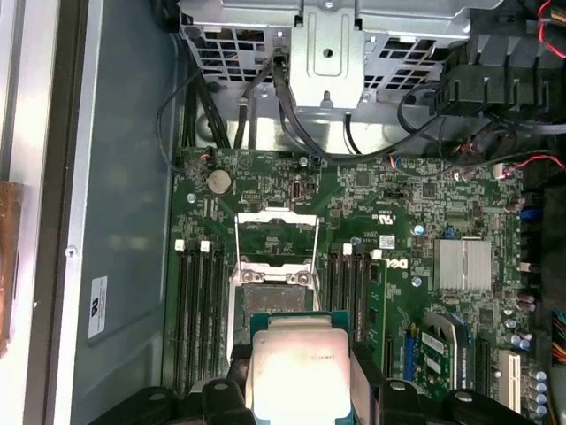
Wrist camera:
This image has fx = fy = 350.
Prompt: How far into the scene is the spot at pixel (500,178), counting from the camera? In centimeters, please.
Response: 30.5

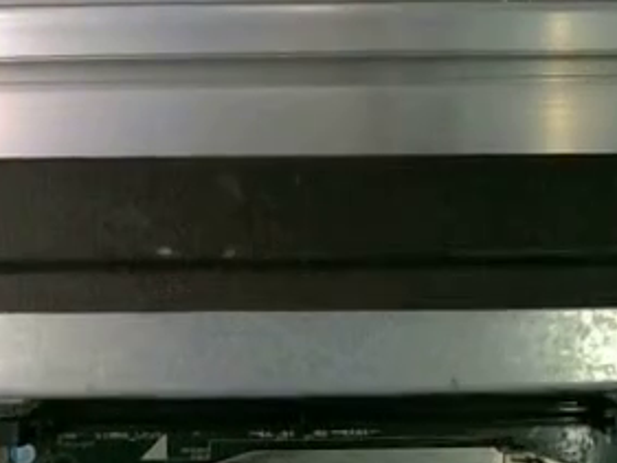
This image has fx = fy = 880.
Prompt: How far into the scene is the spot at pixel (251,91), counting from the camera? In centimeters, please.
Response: 24.8

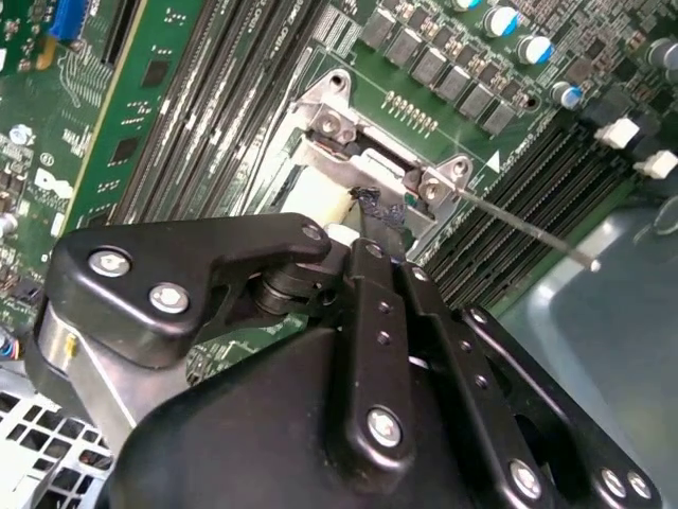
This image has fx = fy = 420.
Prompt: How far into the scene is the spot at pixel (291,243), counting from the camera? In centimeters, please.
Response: 10.4

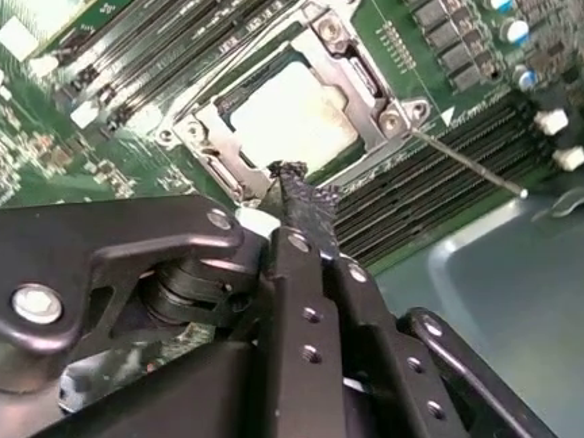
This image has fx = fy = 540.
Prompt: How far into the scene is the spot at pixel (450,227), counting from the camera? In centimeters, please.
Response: 26.2

